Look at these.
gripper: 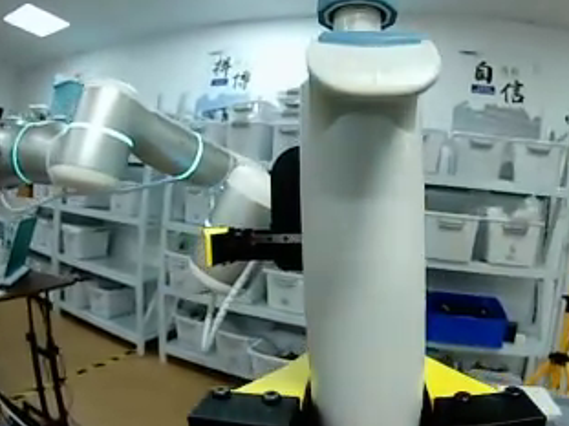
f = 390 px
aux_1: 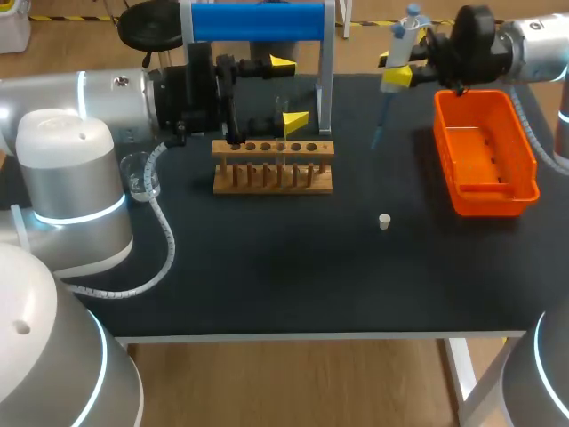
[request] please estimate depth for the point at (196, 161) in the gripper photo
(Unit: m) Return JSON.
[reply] {"answer_m": 0.77}
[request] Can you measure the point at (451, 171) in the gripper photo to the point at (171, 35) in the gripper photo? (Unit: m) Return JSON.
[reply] {"answer_m": 2.78}
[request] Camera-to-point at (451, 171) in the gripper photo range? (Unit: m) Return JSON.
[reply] {"answer_m": 1.87}
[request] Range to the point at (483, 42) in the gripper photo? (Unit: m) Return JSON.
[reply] {"answer_m": 2.19}
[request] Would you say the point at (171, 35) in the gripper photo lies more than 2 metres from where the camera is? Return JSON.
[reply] {"answer": true}
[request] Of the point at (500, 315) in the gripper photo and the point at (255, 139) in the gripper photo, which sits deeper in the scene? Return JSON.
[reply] {"answer": "point at (255, 139) in the gripper photo"}
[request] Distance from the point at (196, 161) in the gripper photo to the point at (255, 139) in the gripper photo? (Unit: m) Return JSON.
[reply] {"answer_m": 1.50}
